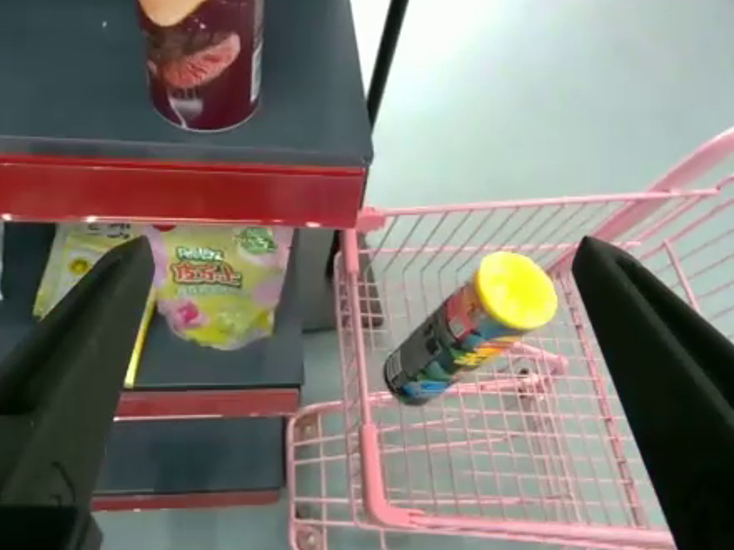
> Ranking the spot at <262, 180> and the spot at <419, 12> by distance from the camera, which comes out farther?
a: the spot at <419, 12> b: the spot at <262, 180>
a
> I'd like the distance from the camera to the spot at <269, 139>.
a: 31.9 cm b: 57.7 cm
a
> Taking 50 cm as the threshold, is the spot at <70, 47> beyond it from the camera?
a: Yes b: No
b
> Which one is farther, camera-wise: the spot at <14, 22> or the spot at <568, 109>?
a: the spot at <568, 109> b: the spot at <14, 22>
a
